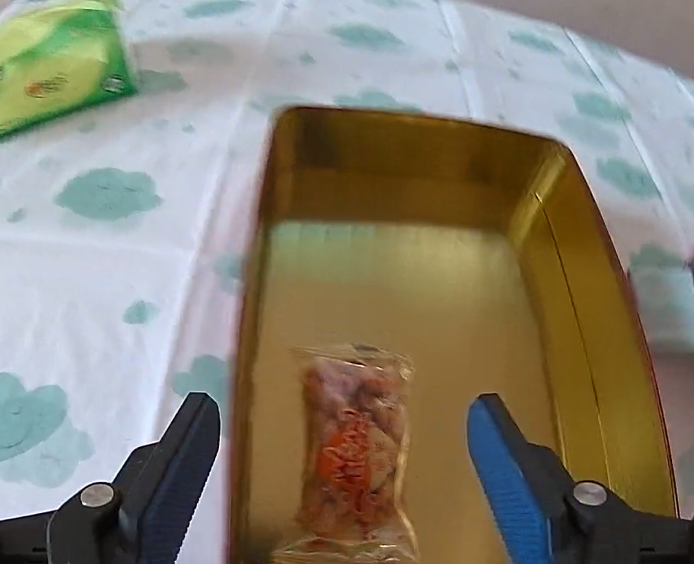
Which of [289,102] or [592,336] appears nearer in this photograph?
[592,336]

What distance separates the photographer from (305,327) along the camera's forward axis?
0.222 meters

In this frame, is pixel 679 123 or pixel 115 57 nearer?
pixel 115 57

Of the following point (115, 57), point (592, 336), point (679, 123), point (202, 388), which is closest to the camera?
point (202, 388)

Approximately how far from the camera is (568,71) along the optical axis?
41.3 cm

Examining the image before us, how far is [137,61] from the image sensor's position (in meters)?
0.339

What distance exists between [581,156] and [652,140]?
4.82 inches

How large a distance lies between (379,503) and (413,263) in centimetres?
13.1

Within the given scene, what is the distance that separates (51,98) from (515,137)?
317 millimetres

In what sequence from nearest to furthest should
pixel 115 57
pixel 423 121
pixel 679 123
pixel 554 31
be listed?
pixel 423 121 → pixel 115 57 → pixel 679 123 → pixel 554 31

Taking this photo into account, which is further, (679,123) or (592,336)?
(679,123)

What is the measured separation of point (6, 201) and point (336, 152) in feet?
0.717

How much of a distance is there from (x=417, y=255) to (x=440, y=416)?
0.091 meters

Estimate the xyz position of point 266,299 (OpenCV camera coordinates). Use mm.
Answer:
(-39, 9, 228)

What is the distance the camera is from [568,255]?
253 mm

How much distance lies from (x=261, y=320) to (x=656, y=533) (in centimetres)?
18.8

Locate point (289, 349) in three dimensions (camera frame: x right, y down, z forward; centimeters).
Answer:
(-2.6, 3.1, 21.5)

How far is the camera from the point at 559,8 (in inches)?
38.32

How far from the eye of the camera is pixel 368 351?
0.208 metres

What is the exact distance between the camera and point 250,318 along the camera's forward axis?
0.652ft

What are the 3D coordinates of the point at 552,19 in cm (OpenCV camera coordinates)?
(53.8, -68.7, 100.3)

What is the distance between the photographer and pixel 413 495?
0.185 m

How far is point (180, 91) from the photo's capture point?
31.6 centimetres
